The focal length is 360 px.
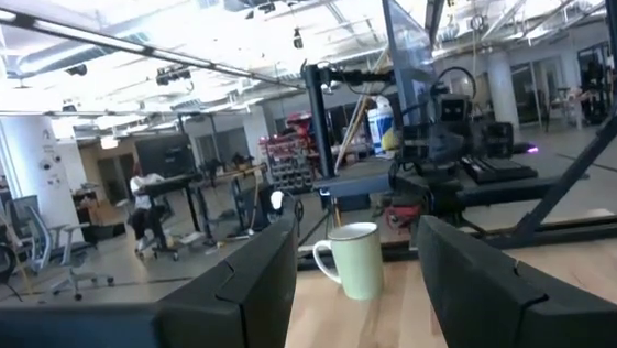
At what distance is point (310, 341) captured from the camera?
0.462 m

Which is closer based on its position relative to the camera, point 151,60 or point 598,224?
point 598,224

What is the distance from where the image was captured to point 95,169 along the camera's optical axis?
175.21 inches

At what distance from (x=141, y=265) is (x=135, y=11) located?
250.9cm

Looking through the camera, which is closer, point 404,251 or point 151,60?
point 404,251

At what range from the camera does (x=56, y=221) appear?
13.286ft

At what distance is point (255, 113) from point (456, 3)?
8.690ft

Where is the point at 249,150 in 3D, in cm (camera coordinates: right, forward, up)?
(-74.2, 453.2, 29.8)

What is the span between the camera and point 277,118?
4.490m

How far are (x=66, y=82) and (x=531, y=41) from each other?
5.415 meters

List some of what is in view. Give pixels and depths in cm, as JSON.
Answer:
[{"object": "cream mug", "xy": [354, 259], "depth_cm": 54.0}]

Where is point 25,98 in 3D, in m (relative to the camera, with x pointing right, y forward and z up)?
(-3.169, 4.111, 0.847)

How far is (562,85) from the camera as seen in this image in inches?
144.32

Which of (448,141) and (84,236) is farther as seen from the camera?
(84,236)

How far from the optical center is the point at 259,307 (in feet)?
0.220

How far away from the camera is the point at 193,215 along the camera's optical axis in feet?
13.301

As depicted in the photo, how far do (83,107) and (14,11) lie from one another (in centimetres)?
177.7

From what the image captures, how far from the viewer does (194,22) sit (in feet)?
12.764
